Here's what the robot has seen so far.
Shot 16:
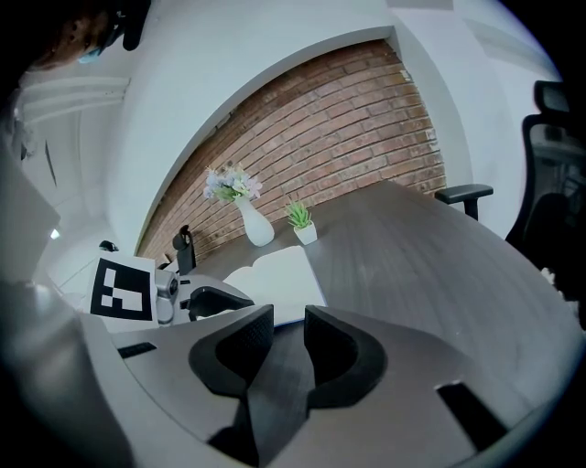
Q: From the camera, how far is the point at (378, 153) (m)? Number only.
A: 0.510
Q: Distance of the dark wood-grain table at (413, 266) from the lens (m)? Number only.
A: 0.151
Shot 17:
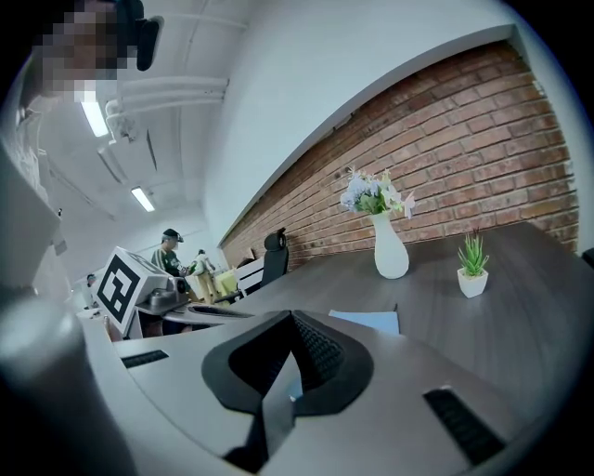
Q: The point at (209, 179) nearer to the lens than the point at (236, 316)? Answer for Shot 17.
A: no
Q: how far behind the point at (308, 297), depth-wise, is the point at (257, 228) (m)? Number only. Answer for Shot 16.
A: 0.307
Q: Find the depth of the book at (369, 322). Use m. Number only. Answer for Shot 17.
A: 0.248
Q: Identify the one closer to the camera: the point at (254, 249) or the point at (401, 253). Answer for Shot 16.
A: point at (401, 253)
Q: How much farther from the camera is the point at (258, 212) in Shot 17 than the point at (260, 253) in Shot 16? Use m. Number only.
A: 1.058
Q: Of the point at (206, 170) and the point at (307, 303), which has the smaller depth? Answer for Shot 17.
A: point at (307, 303)
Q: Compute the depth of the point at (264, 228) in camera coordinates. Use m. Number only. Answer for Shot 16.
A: 0.509
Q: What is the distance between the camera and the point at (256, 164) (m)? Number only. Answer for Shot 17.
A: 1.036
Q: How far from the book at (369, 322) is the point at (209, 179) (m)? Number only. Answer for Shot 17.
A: 3.031
